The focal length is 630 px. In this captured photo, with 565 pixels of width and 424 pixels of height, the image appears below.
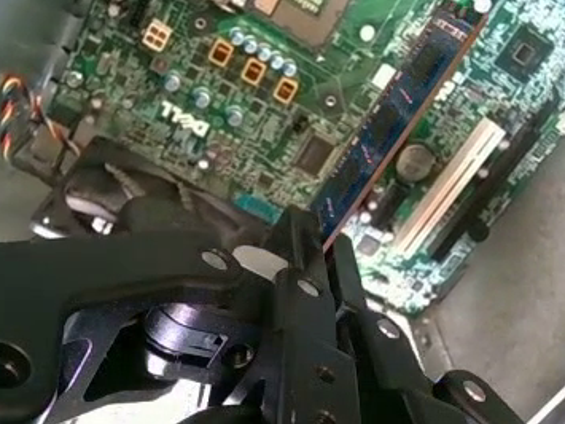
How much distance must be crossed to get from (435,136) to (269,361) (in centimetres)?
26.6

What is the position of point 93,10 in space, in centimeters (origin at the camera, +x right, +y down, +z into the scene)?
(-9.1, -9.6, 31.2)

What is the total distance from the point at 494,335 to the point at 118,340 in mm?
259

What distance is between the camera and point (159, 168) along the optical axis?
294 mm

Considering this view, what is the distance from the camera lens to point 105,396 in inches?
3.78

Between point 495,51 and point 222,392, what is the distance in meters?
0.268

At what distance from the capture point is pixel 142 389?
10.0 centimetres

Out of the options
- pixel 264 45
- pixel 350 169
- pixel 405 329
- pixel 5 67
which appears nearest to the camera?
pixel 350 169

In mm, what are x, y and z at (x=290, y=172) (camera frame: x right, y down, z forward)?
(4, -21, 349)

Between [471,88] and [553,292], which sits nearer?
[553,292]

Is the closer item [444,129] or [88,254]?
[88,254]

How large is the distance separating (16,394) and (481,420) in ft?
0.250

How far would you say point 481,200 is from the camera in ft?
1.151

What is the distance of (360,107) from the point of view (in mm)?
335

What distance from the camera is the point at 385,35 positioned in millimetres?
320

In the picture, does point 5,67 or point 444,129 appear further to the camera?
point 444,129

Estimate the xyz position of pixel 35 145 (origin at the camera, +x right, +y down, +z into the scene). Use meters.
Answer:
(-0.111, -0.029, 0.285)

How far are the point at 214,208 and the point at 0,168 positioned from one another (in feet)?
0.304

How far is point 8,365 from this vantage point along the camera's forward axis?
0.072m

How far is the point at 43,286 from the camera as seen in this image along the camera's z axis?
0.276 feet

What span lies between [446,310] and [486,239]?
0.047 meters

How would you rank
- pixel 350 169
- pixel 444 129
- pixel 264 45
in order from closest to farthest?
pixel 350 169 < pixel 264 45 < pixel 444 129

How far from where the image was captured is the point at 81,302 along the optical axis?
8.8 cm
